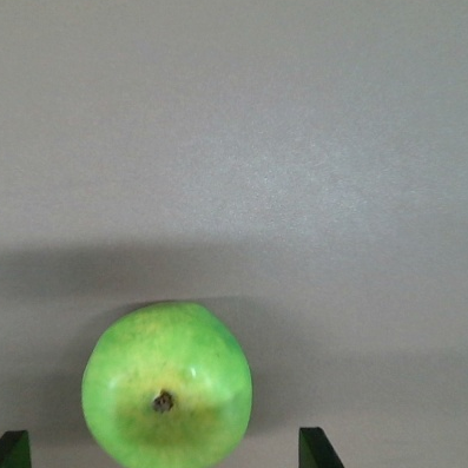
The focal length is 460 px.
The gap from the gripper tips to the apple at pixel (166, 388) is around 25 mm.
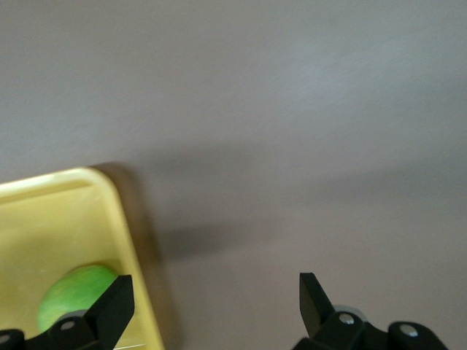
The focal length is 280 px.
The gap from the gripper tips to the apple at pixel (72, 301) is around 198 mm.
